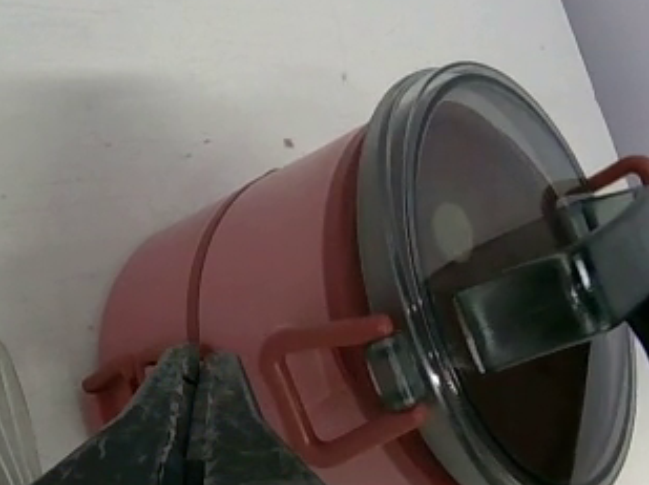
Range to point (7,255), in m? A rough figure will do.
0.31 m or so.
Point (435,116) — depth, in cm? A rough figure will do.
Close to 25 cm.
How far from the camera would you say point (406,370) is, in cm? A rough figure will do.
That's 21 cm.
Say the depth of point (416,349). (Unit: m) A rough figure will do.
I'd say 0.21 m.
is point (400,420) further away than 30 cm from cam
No
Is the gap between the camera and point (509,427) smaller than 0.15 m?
No
